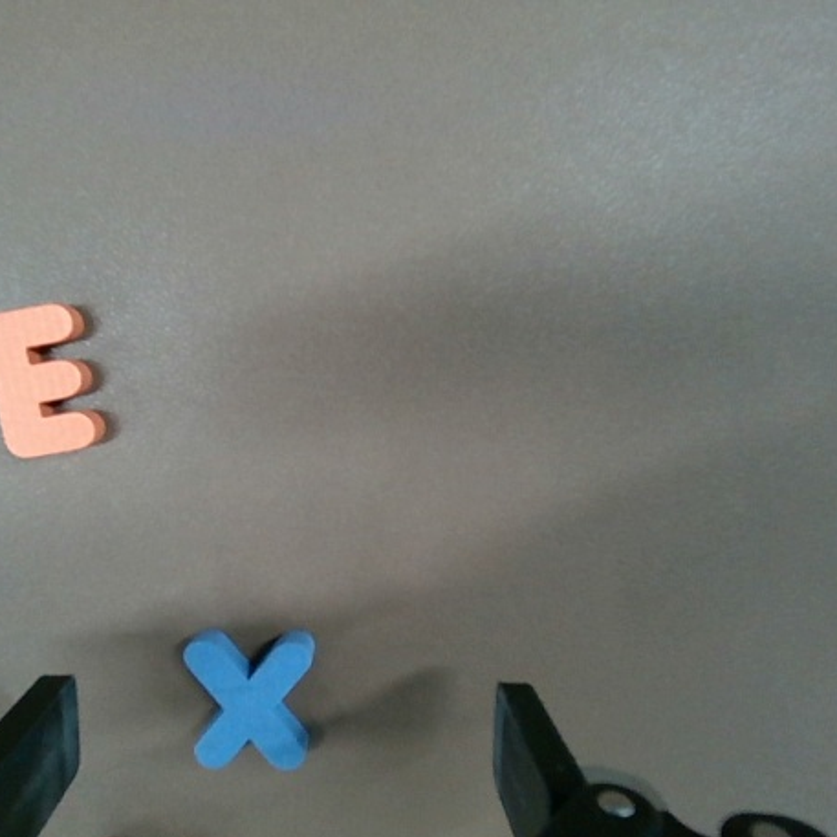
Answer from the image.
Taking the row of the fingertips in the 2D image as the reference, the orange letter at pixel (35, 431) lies above it.
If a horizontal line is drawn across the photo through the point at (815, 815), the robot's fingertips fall above it.
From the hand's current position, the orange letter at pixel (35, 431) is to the left.
